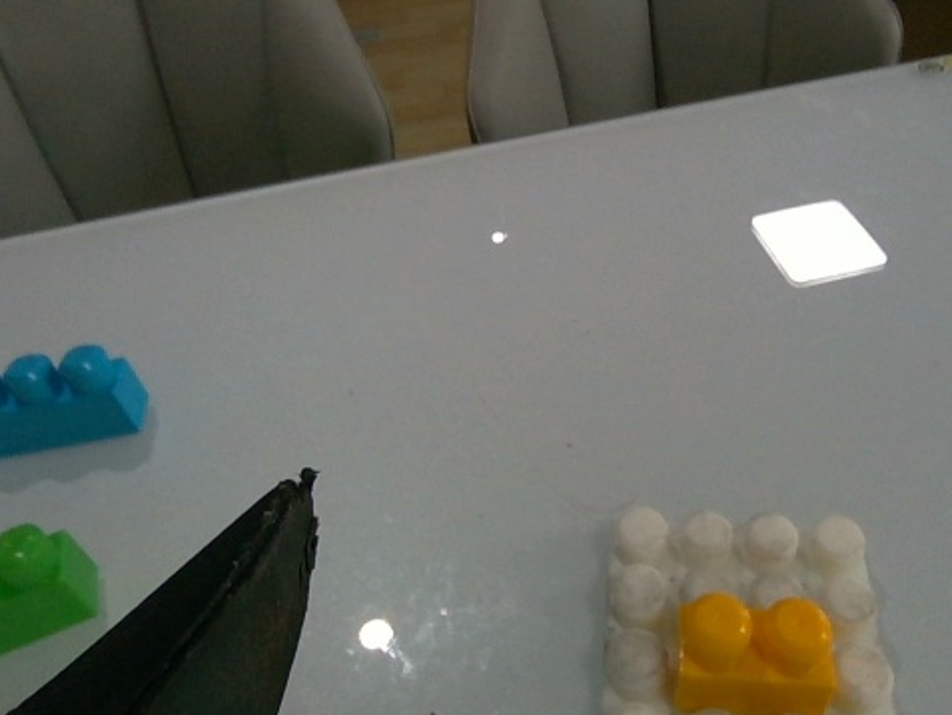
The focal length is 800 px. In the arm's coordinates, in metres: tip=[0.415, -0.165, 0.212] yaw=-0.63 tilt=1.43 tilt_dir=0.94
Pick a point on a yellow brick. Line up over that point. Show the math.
Yellow brick: at (757, 656)
Spot straight below the gripper: below the picture
Offset right in the picture ≈ 0.073 m
Offset up in the picture ≈ 0.093 m
Picture right, in the arm's axes = (cos(yaw), sin(yaw)) = (cos(-0.63), sin(-0.63)) = (0.808, -0.589)
Picture up, in the arm's axes = (-sin(yaw), cos(yaw)) = (0.589, 0.808)
Move = offset right · picture right + offset up · picture up = 0.073 · (0.808, -0.589) + 0.093 · (0.589, 0.808) = (0.114, 0.032) m
Goal = tip + move = (0.415, -0.165) + (0.114, 0.032) = (0.529, -0.133) m
Length of the move = √(0.114² + 0.032²) = 0.118 m
Already lined up (within 0.02 m)? 0.118 ≥ 0.02, so no
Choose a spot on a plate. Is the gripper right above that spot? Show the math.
Plate: at (647, 660)
Spot straight below the gripper: below the picture
Offset right in the picture ≈ 0.033 m
Offset up in the picture ≈ 0.107 m
Picture right, in the arm's axes = (cos(yaw), sin(yaw)) = (cos(-0.63), sin(-0.63)) = (0.808, -0.589)
Picture up, in the arm's axes = (-sin(yaw), cos(yaw)) = (0.589, 0.808)
Move = offset right · picture right + offset up · picture up = 0.033 · (0.808, -0.589) + 0.107 · (0.589, 0.808) = (0.090, 0.067) m
Goal = tip + move = (0.415, -0.165) + (0.090, 0.067) = (0.505, -0.098) m
Length of the move = √(0.090² + 0.067²) = 0.112 m
Lined up (within 0.02 m)? 0.112 ≥ 0.02, so no
